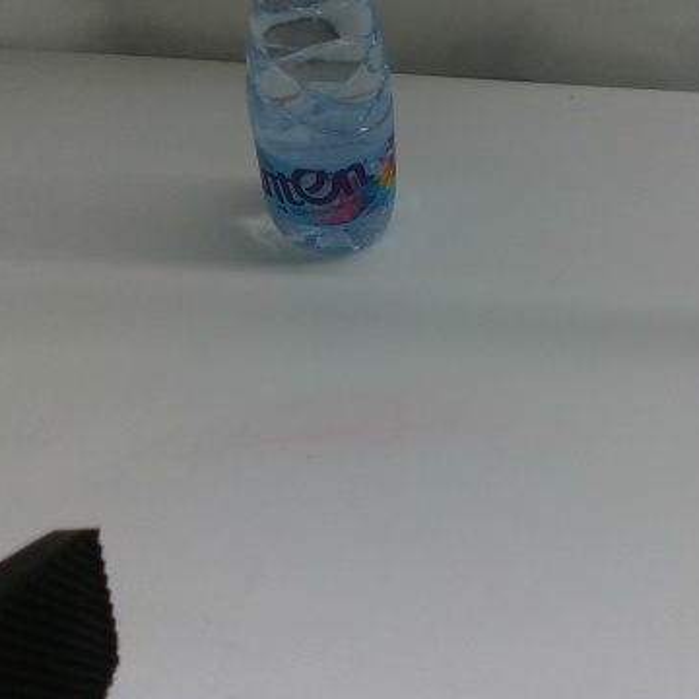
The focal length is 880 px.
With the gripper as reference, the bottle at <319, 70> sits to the left.
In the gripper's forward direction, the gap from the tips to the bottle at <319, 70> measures 286 mm.
